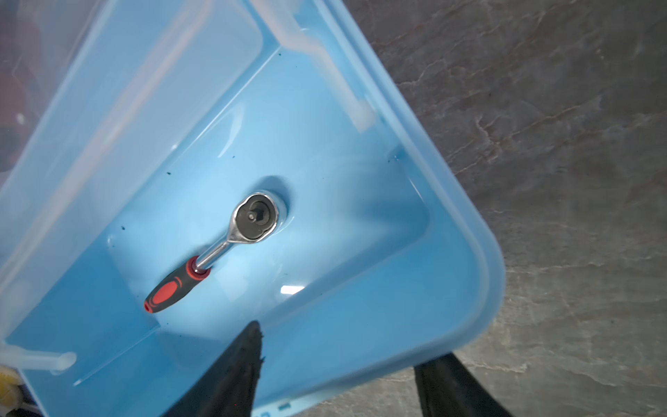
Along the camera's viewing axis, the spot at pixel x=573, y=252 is 12 centimeters out.
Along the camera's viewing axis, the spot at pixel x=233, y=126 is 15 centimeters out.
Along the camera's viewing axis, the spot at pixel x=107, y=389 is 17 centimeters out.
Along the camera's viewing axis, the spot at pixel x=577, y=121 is 11 centimeters out.
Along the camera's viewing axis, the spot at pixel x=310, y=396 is 8 centimeters out.
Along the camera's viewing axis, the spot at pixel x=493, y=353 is 14 centimeters out.
